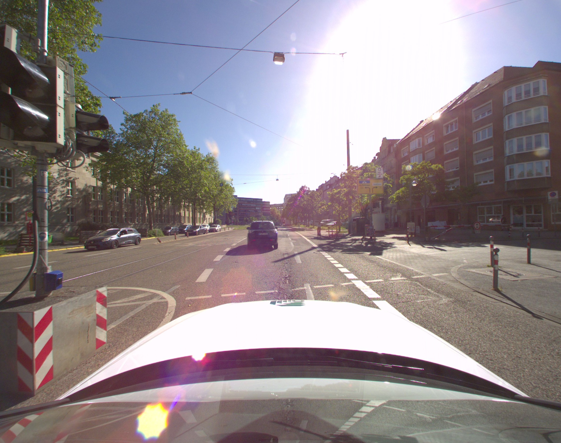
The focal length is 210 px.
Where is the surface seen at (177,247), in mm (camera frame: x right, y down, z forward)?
(-7464, 1866, 14612)

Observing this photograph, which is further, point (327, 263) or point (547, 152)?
point (547, 152)

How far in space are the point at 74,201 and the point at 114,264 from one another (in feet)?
95.5

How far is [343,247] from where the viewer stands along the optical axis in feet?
40.9

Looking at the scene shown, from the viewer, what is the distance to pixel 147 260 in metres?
9.41

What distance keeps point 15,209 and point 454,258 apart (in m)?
37.0

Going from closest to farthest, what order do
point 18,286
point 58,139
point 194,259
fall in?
point 58,139, point 18,286, point 194,259

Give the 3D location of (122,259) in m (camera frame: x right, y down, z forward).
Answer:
(-7.54, 1.81, 9.76)

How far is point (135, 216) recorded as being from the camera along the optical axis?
1589 inches

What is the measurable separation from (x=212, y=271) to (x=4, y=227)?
29.0 m

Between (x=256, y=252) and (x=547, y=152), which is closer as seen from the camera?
(x=256, y=252)

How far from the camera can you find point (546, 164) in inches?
847

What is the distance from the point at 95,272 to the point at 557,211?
124ft

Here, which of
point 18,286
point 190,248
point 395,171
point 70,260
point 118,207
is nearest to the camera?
point 18,286

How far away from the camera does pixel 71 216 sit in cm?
2786

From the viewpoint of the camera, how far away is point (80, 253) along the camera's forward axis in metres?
13.2

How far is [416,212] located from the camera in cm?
3714

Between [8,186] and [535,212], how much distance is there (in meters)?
54.5

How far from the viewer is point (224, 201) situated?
51.3m

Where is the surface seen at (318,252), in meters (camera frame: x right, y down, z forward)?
(1.72, 1.61, 10.51)

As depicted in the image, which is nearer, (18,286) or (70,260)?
(18,286)

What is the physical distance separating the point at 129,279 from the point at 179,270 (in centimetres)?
138

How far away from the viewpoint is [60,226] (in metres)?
26.1
